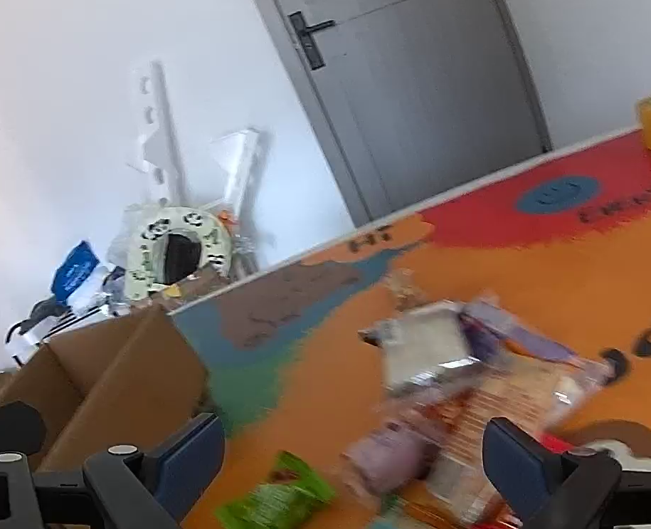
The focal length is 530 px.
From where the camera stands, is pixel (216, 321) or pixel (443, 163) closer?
Pixel (216, 321)

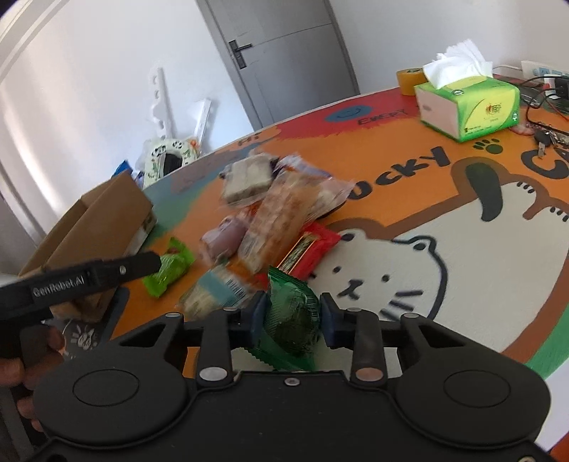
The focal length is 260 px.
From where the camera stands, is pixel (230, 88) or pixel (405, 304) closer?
Pixel (405, 304)

